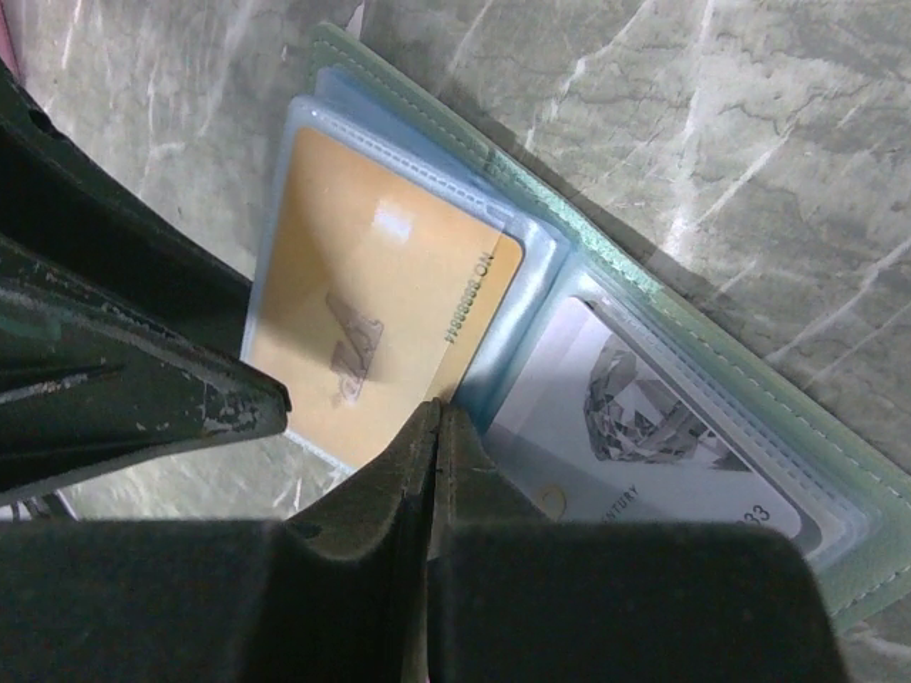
<question>On which side, left or right, of the fingers is the card holder at (x=896, y=544)?</question>
<answer>Right</answer>
